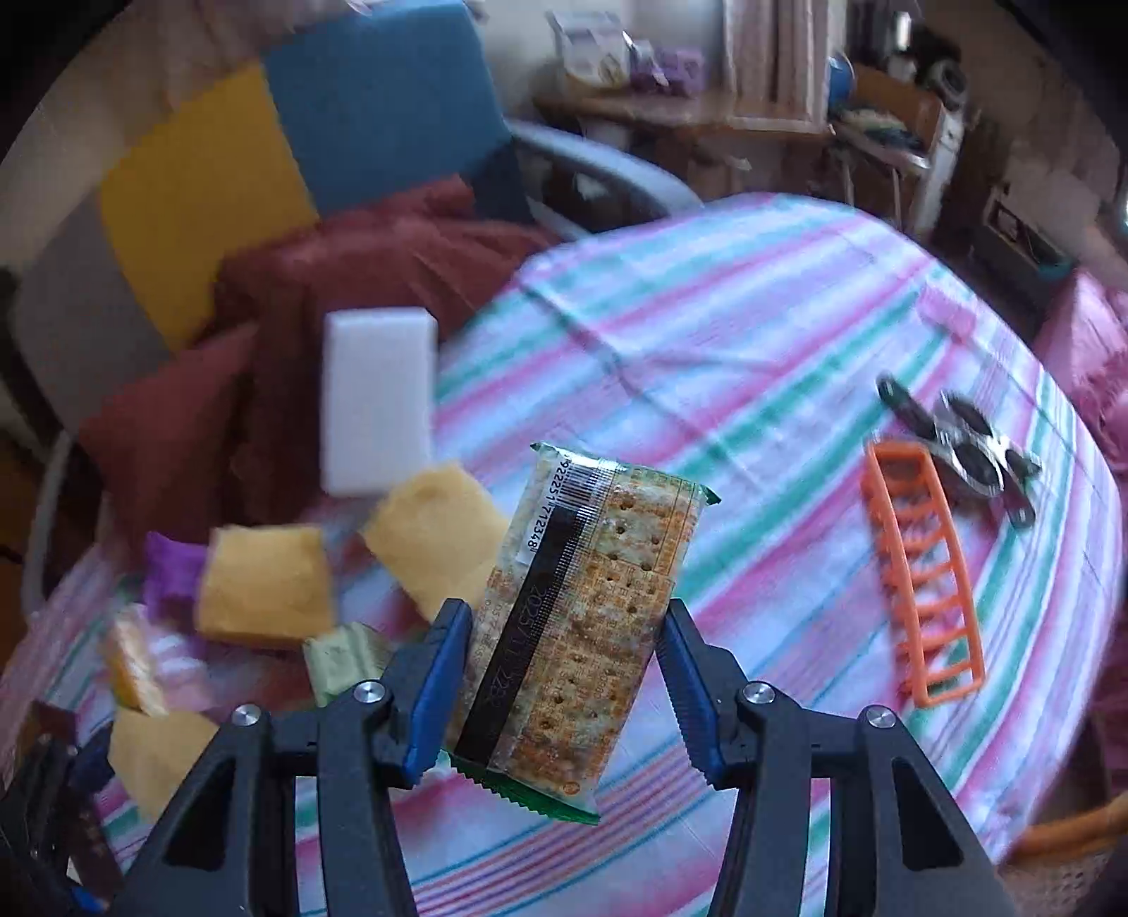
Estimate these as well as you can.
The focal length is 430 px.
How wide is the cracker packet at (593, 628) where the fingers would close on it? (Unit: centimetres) 4.6 centimeters.
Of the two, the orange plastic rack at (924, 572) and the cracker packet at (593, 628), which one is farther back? The orange plastic rack.
